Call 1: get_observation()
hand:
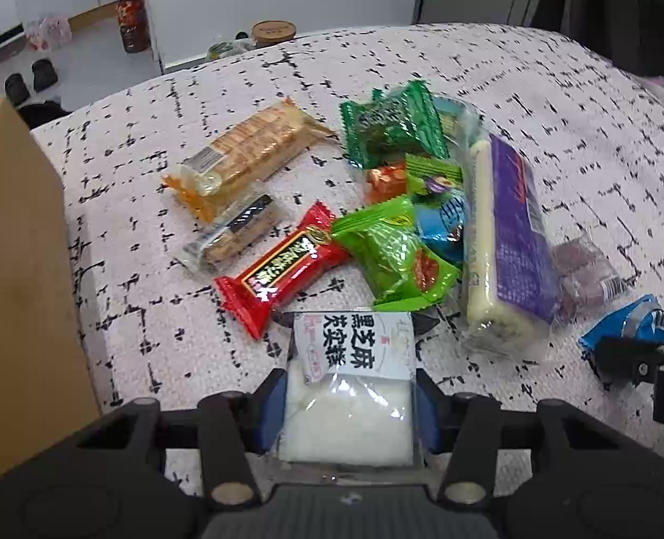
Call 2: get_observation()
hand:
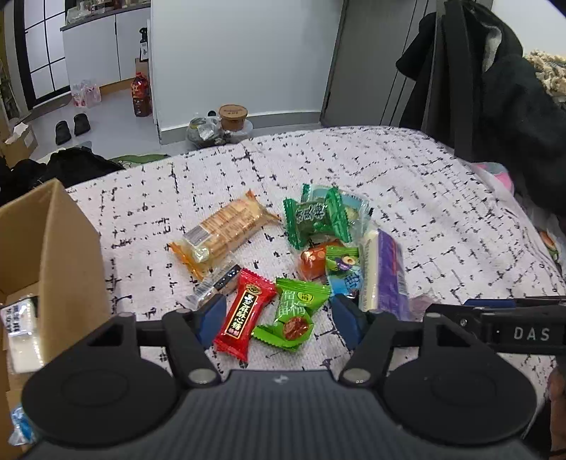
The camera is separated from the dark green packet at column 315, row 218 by 23.1 centimetres.
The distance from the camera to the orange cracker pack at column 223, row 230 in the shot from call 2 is 23.2 centimetres.
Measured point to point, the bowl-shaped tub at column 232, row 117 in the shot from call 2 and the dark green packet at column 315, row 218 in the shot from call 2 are 101.2 centimetres apart.
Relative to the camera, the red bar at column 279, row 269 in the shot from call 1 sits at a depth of 18.1 centimetres.
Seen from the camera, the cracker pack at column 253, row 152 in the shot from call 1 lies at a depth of 21.5 centimetres.
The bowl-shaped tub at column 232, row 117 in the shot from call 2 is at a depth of 107.2 centimetres.
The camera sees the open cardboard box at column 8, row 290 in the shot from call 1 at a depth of 10.9 centimetres.
